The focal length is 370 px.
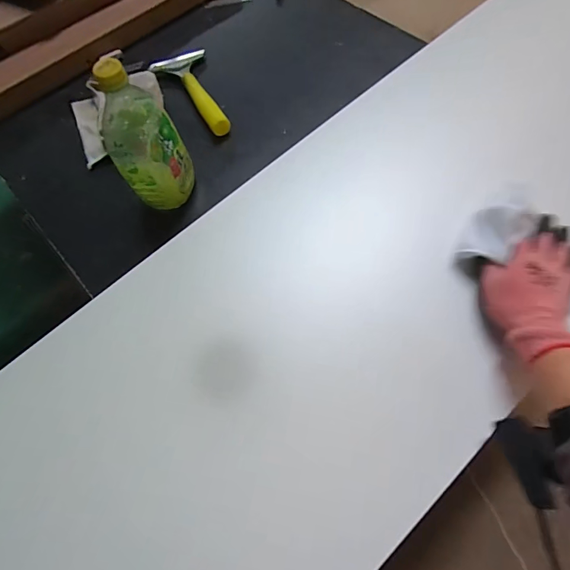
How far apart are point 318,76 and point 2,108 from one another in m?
0.550

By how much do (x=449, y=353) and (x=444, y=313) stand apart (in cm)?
7.0

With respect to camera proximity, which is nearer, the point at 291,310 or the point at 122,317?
the point at 122,317

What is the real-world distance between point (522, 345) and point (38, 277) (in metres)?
1.567

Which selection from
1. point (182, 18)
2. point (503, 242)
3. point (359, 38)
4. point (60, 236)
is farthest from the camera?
point (182, 18)

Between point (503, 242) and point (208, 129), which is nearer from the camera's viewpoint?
point (503, 242)

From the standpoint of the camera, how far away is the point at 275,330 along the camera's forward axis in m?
0.644

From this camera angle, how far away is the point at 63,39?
702 millimetres

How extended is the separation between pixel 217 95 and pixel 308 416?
0.575m

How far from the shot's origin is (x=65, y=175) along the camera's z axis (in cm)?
57.0

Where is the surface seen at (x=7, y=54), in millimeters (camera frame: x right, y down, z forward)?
(-513, -427, 675)

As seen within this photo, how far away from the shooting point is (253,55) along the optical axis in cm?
65.7

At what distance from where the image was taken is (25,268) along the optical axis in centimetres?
138.7

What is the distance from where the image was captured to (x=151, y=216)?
515 mm

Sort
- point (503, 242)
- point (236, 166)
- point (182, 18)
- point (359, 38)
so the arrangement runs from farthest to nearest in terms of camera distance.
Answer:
point (182, 18)
point (359, 38)
point (236, 166)
point (503, 242)

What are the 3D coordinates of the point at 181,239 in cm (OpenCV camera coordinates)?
(-14.2, -6.3, 50.0)

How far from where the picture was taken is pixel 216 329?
0.610 meters

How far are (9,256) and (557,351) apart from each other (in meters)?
1.676

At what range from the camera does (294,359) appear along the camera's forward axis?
25.74 inches

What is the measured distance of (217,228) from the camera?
1.734 feet

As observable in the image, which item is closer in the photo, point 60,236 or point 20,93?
point 60,236

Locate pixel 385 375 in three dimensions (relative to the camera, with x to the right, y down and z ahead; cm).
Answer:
(18.0, 16.2, 65.3)

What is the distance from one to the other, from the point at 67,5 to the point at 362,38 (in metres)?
0.541
